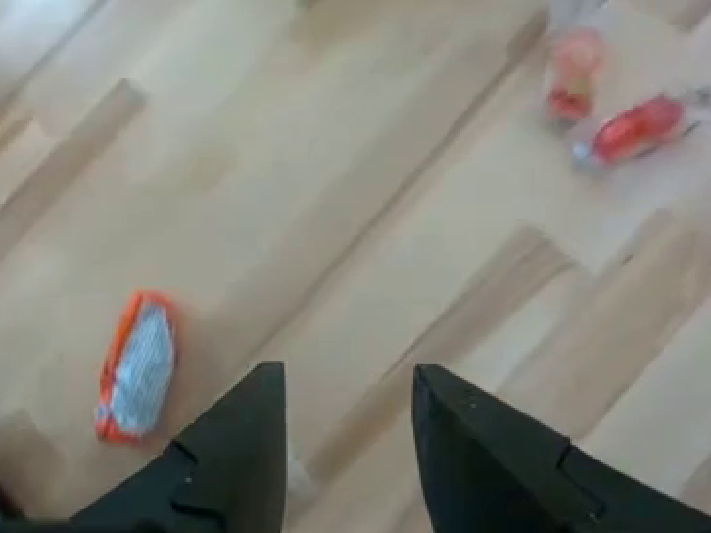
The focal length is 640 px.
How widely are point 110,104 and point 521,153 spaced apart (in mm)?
225

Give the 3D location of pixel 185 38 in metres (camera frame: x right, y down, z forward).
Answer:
(-0.097, -0.130, 0.354)

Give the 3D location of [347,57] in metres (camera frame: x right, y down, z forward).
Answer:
(-0.005, -0.113, 0.347)

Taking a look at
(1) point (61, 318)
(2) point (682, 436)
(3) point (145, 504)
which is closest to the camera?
(3) point (145, 504)

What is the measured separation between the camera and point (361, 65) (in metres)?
0.346

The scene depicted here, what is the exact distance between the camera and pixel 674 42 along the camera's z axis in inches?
13.36

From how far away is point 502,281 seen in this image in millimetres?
318

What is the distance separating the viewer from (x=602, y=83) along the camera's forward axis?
0.337 m

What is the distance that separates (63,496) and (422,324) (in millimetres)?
200

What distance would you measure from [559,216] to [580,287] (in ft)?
0.119

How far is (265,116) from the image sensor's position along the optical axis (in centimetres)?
34.2

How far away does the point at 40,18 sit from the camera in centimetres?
36.3

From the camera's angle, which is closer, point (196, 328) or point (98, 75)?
point (196, 328)

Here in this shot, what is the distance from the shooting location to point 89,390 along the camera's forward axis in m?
0.315

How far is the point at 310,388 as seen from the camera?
1.018ft

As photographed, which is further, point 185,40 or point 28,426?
point 185,40

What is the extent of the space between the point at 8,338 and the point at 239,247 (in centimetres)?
13.5

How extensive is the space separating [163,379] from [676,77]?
0.296m

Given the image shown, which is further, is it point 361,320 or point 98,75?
point 98,75

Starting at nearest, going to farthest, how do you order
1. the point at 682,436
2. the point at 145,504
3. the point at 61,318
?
the point at 145,504 < the point at 682,436 < the point at 61,318

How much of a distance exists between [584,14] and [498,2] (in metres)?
0.044

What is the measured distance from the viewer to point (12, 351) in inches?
12.64

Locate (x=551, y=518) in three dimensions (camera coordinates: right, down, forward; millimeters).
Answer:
(19, 24, 62)
